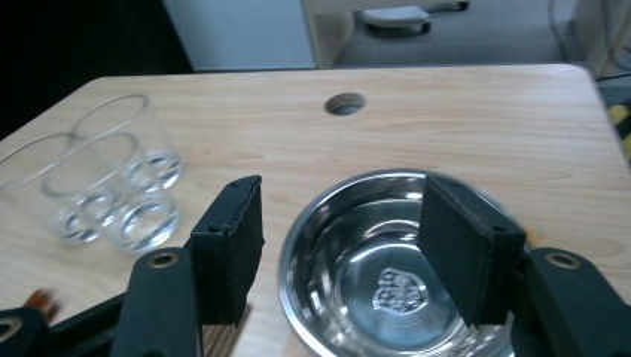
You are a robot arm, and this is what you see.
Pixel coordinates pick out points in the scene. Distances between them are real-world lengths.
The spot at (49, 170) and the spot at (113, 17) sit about 147.1 centimetres from each other.
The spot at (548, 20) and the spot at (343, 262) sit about 197.9 centimetres from each other.
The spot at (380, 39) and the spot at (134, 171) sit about 184.1 centimetres from each other.
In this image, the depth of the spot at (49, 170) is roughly 25.6 centimetres.
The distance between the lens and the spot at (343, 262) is 22.2 centimetres.
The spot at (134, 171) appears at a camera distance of 25.1 centimetres.
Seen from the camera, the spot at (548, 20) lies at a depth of 159.6 centimetres.
